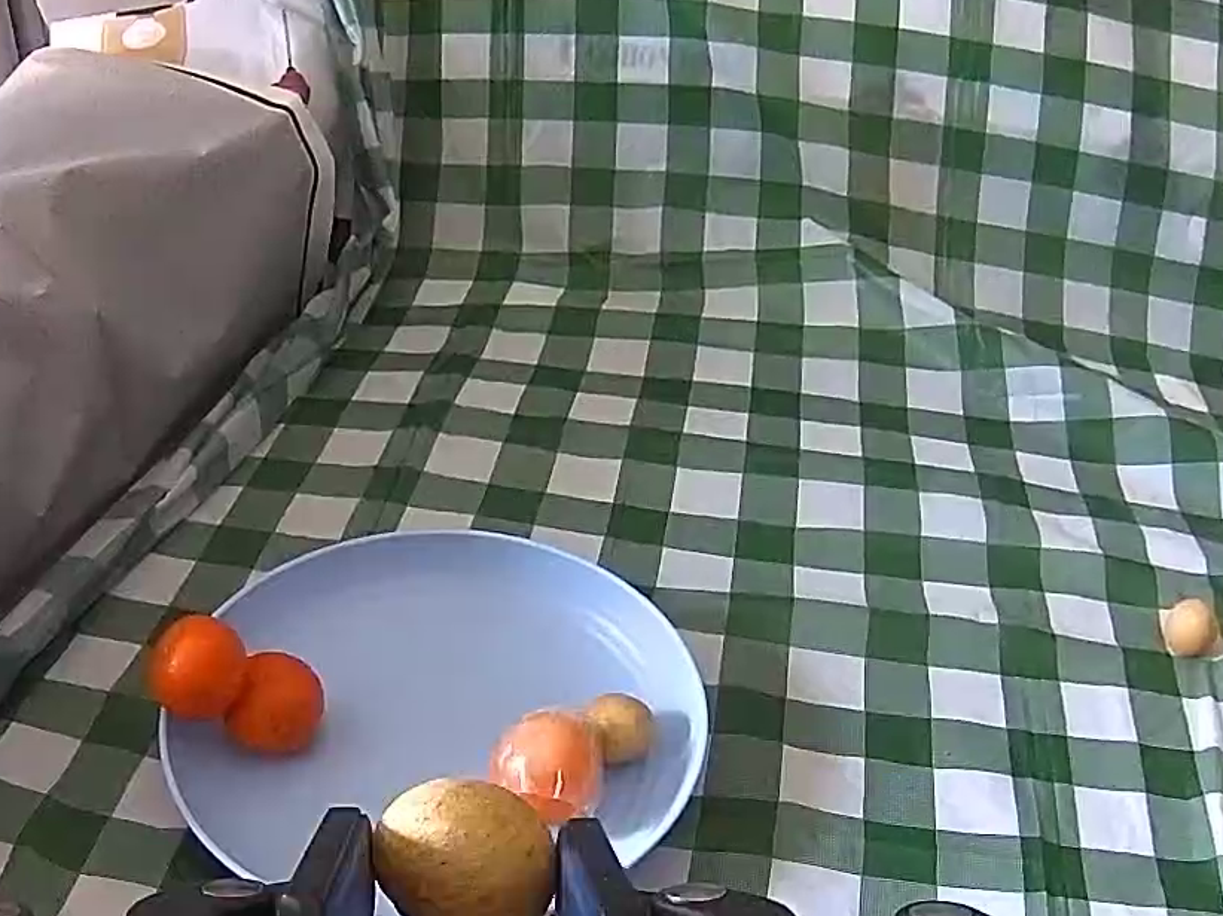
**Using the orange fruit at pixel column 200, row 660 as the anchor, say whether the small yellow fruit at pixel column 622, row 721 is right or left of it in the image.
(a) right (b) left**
a

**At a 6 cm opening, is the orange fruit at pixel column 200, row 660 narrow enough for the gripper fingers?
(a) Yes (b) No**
a

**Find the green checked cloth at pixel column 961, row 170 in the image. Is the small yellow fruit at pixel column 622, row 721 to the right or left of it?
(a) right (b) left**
b

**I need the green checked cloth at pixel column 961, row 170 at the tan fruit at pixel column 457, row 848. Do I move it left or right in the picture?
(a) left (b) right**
a

